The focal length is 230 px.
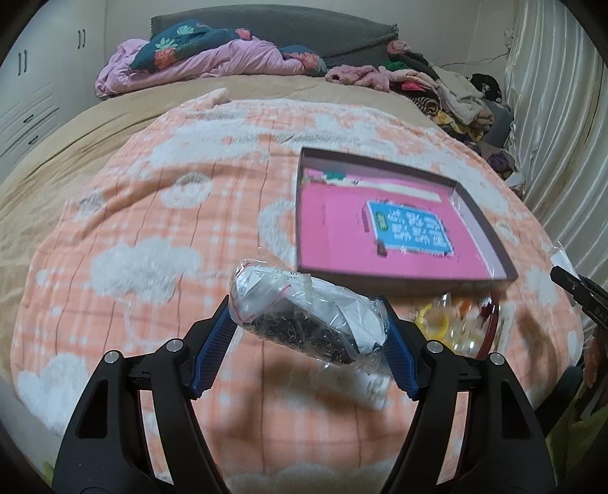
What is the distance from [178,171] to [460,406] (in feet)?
1.480

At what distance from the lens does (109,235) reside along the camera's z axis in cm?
22.3

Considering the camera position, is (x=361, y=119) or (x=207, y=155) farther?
(x=361, y=119)

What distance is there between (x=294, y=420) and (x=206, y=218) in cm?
23.5

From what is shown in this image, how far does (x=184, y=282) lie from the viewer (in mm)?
197

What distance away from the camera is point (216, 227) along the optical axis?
10.11 inches

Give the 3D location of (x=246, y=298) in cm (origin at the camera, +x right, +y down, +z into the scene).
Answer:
(-2.6, 2.6, 10.2)

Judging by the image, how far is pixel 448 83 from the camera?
4.164 ft

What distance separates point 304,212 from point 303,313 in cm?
20.7

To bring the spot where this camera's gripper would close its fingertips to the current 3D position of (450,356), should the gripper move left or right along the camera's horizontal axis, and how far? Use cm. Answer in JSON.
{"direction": "right", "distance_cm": 5.2}

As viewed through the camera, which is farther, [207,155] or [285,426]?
[207,155]

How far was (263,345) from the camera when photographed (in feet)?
0.579

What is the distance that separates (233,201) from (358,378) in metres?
0.245

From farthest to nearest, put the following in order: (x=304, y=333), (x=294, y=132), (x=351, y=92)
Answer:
1. (x=351, y=92)
2. (x=294, y=132)
3. (x=304, y=333)

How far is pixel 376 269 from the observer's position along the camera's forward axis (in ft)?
0.801

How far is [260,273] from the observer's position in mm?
106

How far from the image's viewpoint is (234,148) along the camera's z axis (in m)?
0.385

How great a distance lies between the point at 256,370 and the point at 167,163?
0.356 meters

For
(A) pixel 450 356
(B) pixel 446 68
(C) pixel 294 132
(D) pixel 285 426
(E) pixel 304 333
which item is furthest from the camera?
(B) pixel 446 68

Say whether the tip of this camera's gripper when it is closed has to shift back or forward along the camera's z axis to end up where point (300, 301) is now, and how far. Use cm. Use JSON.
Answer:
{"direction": "back", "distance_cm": 3.7}

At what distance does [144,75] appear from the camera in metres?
0.856

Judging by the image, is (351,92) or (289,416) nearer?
(289,416)

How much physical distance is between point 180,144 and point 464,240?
536 millimetres

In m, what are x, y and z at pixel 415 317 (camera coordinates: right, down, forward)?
(0.108, 0.073, 0.199)

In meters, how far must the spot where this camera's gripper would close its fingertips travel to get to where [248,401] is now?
0.099

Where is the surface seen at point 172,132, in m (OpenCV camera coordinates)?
(-0.296, -0.248, 0.428)

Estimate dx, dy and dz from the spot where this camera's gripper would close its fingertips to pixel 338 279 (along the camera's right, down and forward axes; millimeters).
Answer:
(30, -3, 65)
